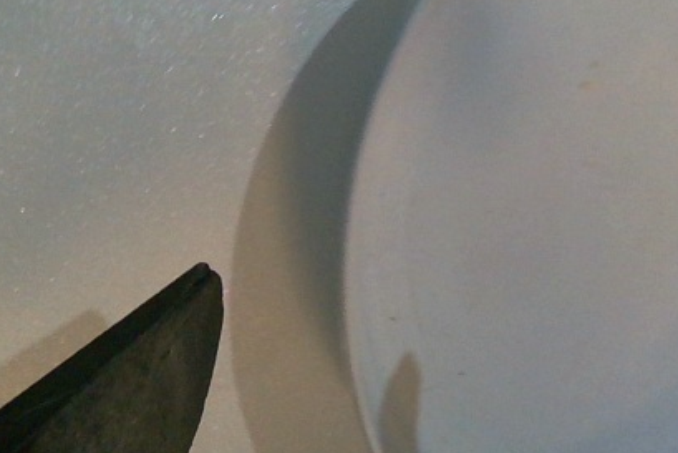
Determine if the end effector, advanced 0.2 meters along its pointing direction, would still be short of the plate seen at (620, 135). Format: JSON
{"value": false}
How far to the side of the end effector does the plate seen at (620, 135) lie (m)? Format: JSON Count right as positive.
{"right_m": 0.046}
